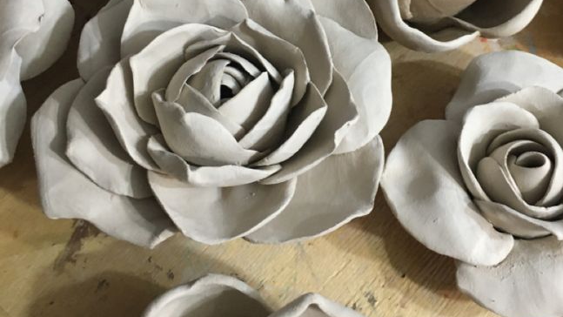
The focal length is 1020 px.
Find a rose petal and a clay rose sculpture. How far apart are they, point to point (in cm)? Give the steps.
Rose petal: pixel (80, 189), depth: about 38.6 cm
Clay rose sculpture: pixel (220, 107), depth: about 37.9 cm
Offset in the image plane: about 6.2 cm
Depth offset = 38.6 - 37.9 = 0.7 cm
Total distance = sqrt(offset in the image plane^2 + depth offset^2) = sqrt(6.2^2 + 0.7^2) = 6.2 cm
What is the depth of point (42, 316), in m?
0.394
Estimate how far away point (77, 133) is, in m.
0.384
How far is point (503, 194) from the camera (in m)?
0.413
